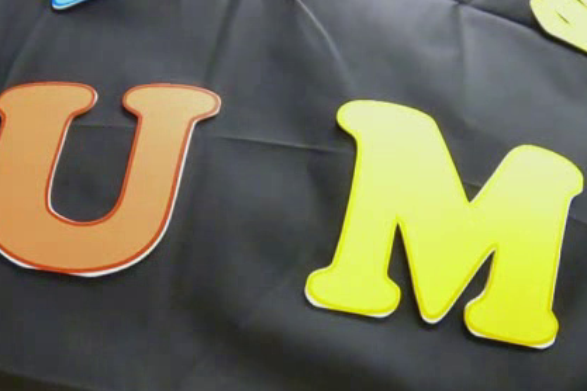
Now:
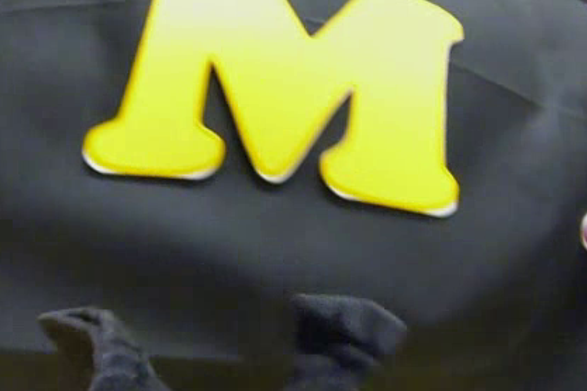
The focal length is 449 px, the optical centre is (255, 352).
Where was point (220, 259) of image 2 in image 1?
[389, 374]
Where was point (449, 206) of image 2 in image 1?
[549, 341]
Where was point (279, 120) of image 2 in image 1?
[441, 276]
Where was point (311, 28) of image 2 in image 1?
[470, 193]
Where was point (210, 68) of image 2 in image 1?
[396, 227]
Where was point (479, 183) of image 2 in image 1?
[574, 320]
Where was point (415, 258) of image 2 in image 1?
[519, 379]
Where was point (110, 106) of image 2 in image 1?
[325, 254]
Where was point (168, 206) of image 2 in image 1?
[358, 335]
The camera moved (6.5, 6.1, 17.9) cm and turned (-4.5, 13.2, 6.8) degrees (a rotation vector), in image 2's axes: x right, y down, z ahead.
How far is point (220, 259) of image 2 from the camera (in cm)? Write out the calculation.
In image 1: (389, 374)
Lens distortion: too large to triangulate
Estimated depth ≈ 35.5 cm
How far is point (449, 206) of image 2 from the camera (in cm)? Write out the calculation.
In image 1: (549, 341)
Lens distortion: too large to triangulate
Estimated depth ≈ 38.9 cm
